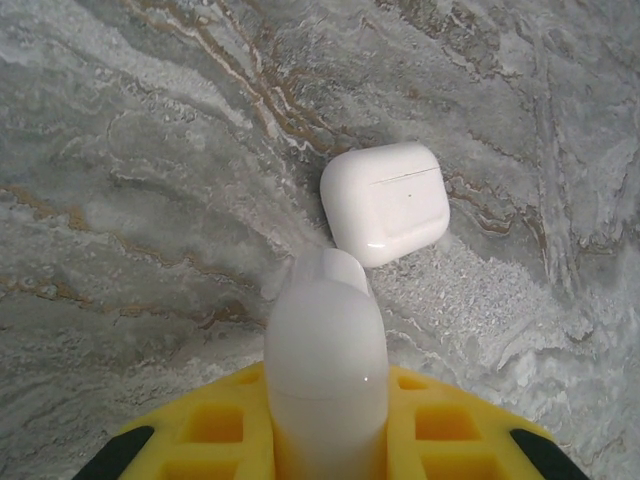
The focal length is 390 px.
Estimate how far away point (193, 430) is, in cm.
7.0
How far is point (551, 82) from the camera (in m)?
0.295
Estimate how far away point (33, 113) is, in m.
0.104
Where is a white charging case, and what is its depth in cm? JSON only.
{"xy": [383, 194], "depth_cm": 14.5}
